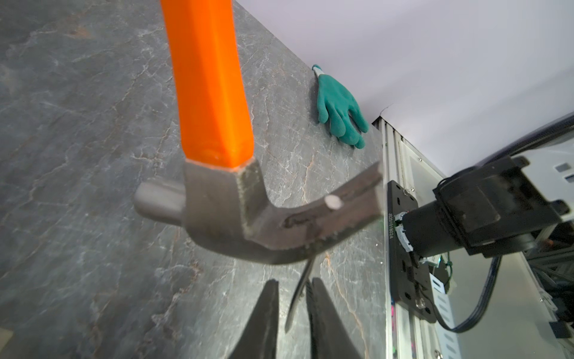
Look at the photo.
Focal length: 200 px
Looking through the camera, pixel column 72, row 60 is about 17 cm away.
When pixel column 94, row 243 and pixel column 460, row 63 are compared by camera distance, the farther is pixel column 460, row 63.
Comparing how far pixel column 97, row 170 and pixel column 98, row 293 are from the camera, the farther is pixel column 97, row 170.
